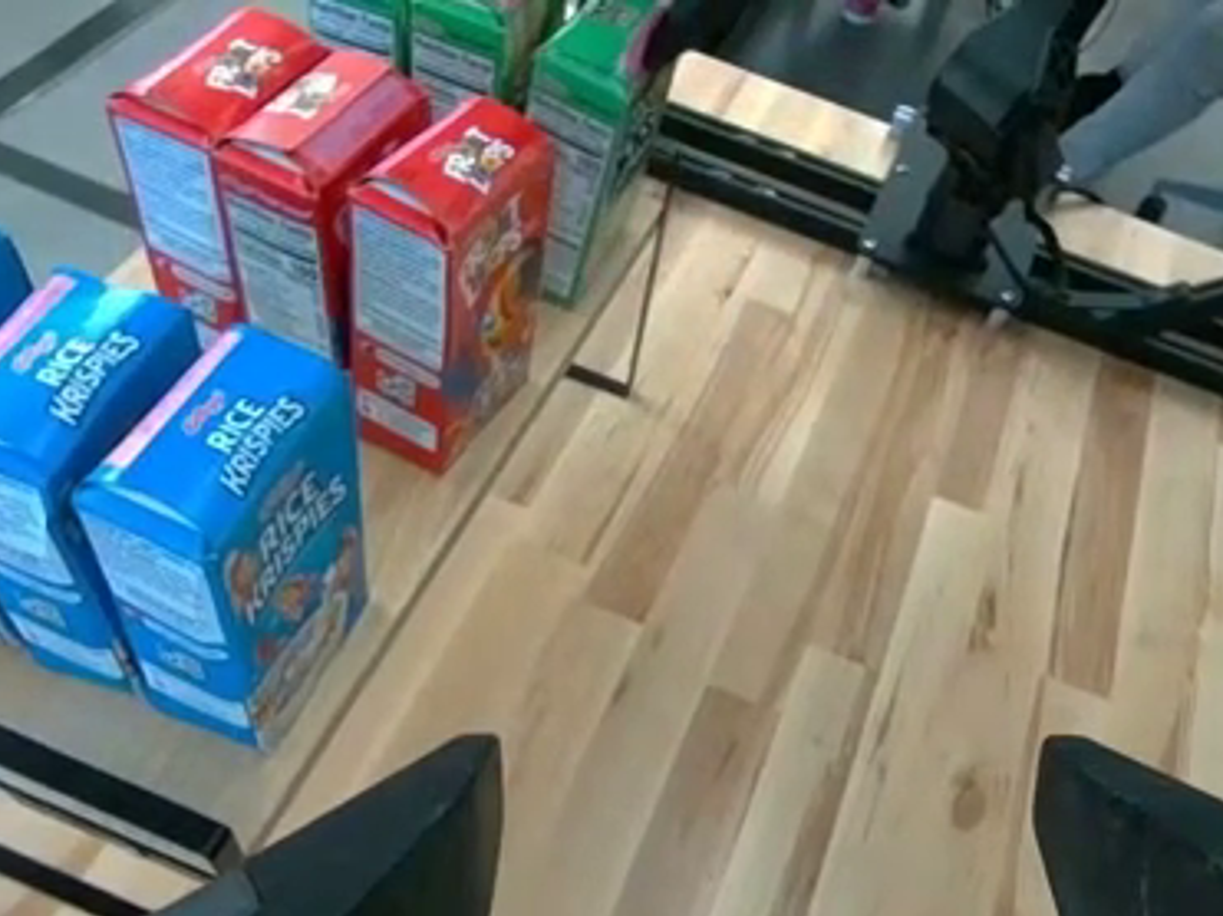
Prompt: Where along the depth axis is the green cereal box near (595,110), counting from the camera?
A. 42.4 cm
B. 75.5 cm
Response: A. 42.4 cm

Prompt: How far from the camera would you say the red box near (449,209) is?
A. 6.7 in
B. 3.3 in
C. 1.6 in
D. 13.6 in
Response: D. 13.6 in

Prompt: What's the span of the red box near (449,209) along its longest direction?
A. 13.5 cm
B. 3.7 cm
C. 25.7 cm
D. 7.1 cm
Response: A. 13.5 cm

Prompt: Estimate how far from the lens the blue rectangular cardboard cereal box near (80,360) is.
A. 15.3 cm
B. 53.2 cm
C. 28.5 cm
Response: C. 28.5 cm

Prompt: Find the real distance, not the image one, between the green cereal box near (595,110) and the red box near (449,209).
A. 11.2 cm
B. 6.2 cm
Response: A. 11.2 cm

